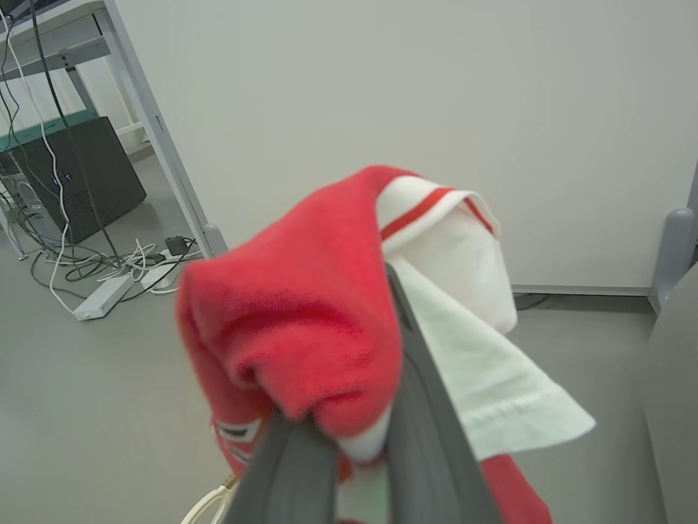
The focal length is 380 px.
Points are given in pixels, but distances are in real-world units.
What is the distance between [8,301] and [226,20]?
1.454 metres

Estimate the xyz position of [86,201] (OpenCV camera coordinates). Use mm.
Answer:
(-1238, -287, 1779)

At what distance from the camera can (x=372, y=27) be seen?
57.8cm

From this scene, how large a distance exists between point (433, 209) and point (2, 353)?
1499 mm

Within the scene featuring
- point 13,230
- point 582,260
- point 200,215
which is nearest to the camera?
point 582,260

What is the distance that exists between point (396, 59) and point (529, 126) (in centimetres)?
24.3

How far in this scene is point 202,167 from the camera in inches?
33.76

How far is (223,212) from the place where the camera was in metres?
0.913

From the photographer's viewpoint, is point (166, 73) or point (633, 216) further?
point (166, 73)

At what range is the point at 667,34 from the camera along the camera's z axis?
459 mm

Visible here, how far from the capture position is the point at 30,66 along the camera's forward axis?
41.98 inches

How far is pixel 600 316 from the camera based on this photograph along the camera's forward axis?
2.435 ft

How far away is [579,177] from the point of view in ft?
1.976

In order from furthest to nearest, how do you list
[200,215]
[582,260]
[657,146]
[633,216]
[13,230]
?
[13,230] > [200,215] > [582,260] > [633,216] > [657,146]

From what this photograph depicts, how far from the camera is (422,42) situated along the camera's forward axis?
1.858 ft

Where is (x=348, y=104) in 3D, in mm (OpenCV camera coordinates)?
(-1, -282, 662)

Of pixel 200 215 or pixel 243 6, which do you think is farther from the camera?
pixel 200 215

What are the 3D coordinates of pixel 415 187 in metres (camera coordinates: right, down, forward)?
(0.022, -0.025, 0.122)

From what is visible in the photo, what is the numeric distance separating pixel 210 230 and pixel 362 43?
0.582 metres

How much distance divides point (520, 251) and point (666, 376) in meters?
0.359

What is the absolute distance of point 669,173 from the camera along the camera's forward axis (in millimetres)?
552

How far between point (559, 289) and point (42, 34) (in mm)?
1329

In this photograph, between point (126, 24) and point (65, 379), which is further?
point (65, 379)
